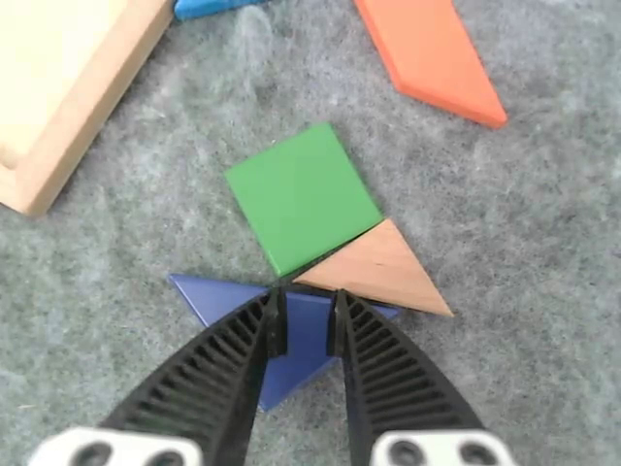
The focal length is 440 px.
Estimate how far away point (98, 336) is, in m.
0.134
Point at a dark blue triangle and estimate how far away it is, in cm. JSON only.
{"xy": [295, 353], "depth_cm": 12.9}
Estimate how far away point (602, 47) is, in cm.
14.8
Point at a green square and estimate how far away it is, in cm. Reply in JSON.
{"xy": [303, 195], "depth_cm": 13.1}
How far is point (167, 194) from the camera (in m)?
0.138
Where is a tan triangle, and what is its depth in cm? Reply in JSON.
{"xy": [375, 273], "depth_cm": 13.0}
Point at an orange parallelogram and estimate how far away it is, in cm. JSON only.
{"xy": [428, 52], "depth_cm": 13.8}
